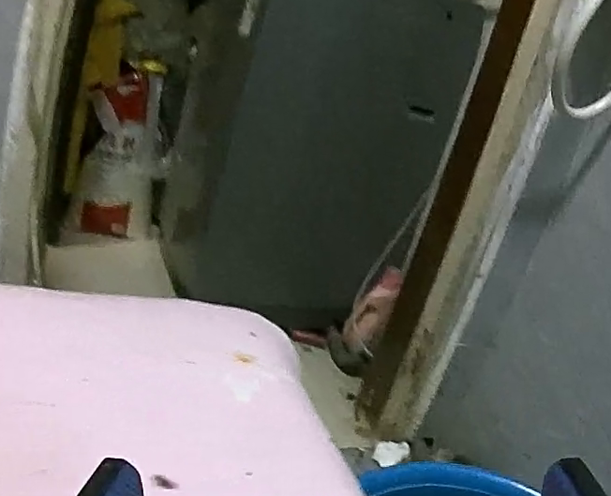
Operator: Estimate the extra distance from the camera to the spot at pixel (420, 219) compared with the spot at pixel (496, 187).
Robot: 16.8 in
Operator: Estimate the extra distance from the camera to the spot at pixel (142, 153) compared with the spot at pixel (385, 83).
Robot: 17.2 in
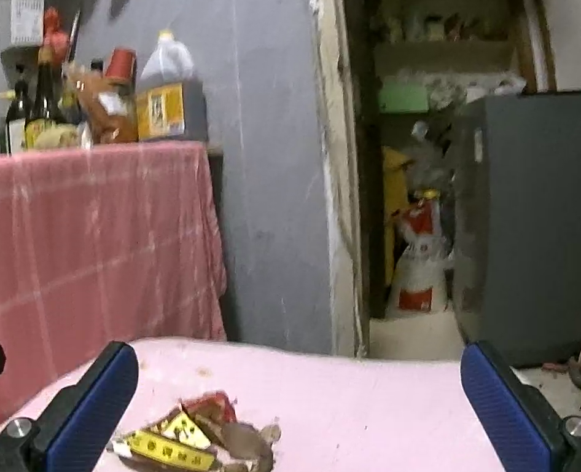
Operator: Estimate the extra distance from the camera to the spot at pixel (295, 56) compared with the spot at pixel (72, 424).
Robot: 23.1 in
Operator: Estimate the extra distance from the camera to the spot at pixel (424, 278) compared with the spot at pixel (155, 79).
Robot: 34.8 in
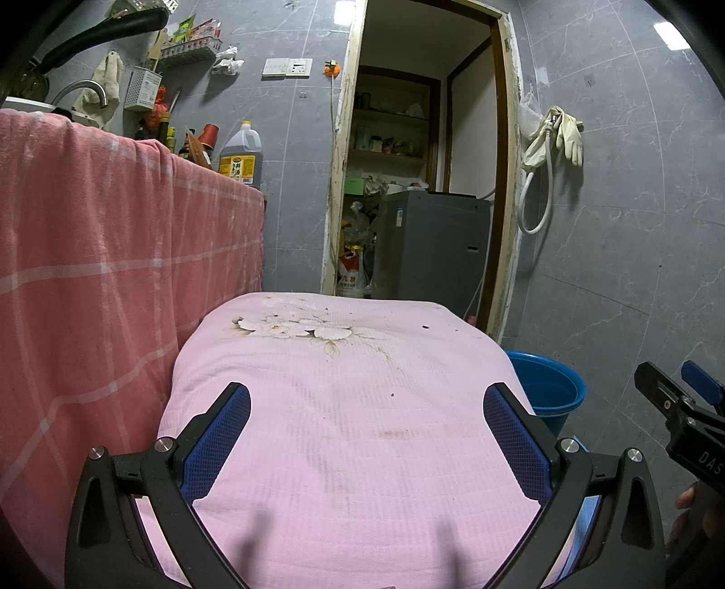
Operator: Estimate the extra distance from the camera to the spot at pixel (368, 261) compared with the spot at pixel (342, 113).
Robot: 45.0 in
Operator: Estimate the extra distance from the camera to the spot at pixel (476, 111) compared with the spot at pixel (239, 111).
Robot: 27.3 in
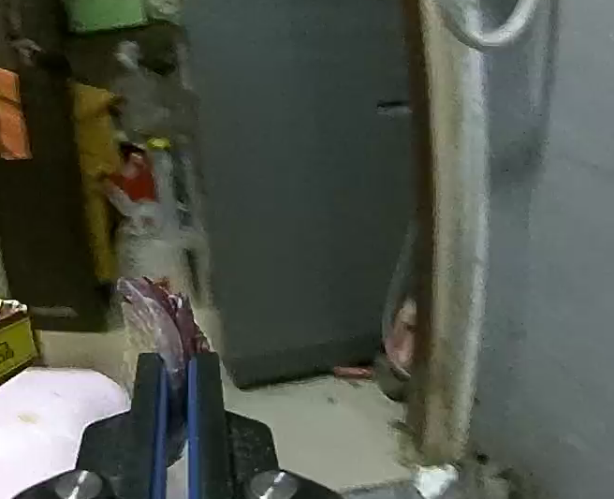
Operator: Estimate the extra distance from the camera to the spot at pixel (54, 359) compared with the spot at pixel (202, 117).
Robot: 14.6 in
